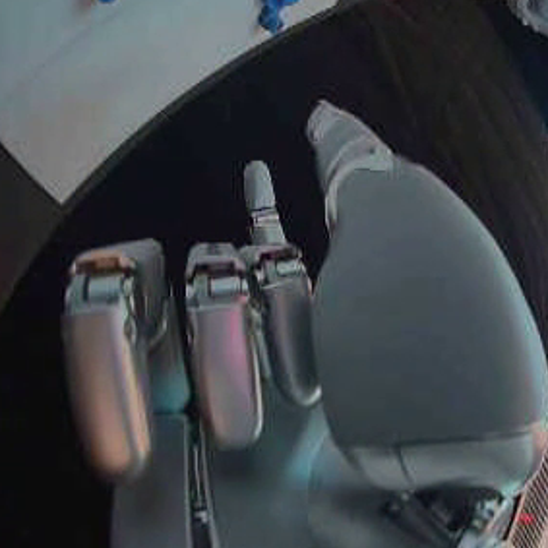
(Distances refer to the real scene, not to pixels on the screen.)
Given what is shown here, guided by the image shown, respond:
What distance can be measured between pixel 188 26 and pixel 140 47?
0.041 m

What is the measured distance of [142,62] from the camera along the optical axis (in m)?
0.150

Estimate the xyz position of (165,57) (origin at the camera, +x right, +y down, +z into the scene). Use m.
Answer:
(-0.090, -0.125, 0.163)

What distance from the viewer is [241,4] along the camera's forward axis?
174mm

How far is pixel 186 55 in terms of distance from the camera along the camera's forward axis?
18.1cm

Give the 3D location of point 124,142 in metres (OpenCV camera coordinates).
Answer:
(-0.136, -0.085, 0.202)

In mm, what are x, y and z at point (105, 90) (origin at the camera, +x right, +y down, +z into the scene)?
(-119, -90, 141)

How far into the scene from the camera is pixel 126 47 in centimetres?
12.8

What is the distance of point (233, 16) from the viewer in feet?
0.595

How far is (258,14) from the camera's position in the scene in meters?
0.202

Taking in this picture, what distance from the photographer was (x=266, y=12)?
7.80 inches

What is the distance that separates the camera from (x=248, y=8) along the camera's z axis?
186 mm

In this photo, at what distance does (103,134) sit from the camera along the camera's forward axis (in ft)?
0.563
